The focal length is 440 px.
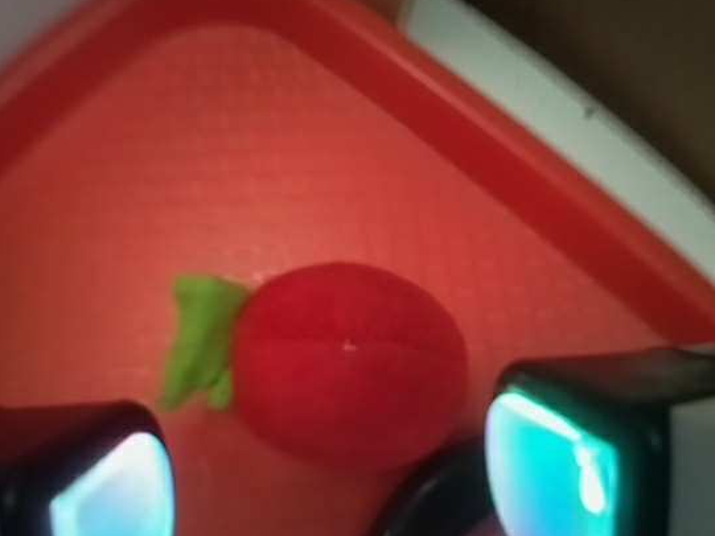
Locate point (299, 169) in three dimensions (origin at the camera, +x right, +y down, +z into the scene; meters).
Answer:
(-0.019, -0.032, 0.142)

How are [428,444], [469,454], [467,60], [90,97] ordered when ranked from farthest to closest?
[467,60], [90,97], [469,454], [428,444]

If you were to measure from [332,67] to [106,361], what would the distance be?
12.0 cm

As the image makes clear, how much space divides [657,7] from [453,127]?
0.079 metres

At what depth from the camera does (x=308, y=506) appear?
0.380 feet

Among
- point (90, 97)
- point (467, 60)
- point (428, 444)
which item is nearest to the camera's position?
point (428, 444)

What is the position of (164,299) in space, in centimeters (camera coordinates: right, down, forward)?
(-5.7, 0.9, 12.6)

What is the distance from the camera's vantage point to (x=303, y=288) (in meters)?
0.093

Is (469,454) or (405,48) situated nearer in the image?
(469,454)

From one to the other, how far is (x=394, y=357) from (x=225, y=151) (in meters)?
0.092

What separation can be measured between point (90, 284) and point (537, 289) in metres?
0.139

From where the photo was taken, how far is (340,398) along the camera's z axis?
0.279ft

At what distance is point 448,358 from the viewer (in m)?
0.094

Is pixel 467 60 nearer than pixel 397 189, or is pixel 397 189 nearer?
pixel 397 189

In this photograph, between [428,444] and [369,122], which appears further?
[369,122]

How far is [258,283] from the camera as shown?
130 millimetres

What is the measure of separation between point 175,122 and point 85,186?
0.036 metres

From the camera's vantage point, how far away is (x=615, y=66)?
15.9 centimetres

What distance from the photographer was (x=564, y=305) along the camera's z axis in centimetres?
14.3

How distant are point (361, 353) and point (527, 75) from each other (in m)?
0.140

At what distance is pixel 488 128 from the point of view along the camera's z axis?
0.137 meters

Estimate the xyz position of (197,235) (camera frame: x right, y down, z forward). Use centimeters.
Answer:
(-4.9, -1.0, 13.2)

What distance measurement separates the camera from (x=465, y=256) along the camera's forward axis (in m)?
0.142
